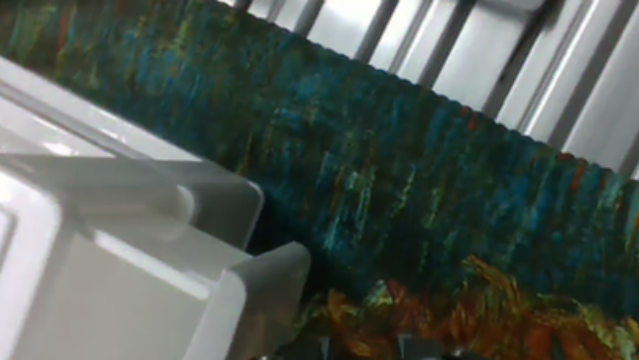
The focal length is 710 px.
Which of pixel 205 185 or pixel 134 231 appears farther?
pixel 205 185

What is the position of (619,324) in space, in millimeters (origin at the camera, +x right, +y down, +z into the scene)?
(162, 78, 378)

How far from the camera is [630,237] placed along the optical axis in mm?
376

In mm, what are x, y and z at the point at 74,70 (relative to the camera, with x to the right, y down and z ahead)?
(-150, -68, 451)

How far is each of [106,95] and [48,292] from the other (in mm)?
232

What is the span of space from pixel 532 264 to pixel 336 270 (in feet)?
0.362

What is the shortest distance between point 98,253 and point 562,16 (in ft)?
0.908

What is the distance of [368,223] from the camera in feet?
1.342

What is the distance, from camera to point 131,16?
17.39 inches

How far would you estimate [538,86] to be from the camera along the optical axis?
38.8 centimetres

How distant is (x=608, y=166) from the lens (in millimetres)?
380

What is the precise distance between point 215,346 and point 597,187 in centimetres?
24.2

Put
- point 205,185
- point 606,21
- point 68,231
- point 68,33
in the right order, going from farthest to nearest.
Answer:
point 68,33 > point 606,21 > point 205,185 > point 68,231

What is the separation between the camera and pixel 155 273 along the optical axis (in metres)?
0.234

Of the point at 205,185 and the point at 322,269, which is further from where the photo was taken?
the point at 322,269

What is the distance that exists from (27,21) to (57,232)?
271mm

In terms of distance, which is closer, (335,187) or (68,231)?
(68,231)

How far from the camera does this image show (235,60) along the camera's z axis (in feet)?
1.400

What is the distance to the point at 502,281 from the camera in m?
0.392

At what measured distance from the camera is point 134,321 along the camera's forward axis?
23.6cm

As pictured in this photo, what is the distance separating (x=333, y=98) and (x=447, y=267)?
0.117 m

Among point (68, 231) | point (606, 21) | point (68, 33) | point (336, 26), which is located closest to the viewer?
point (68, 231)

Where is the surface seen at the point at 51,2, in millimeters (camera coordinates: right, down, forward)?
(-165, -110, 452)
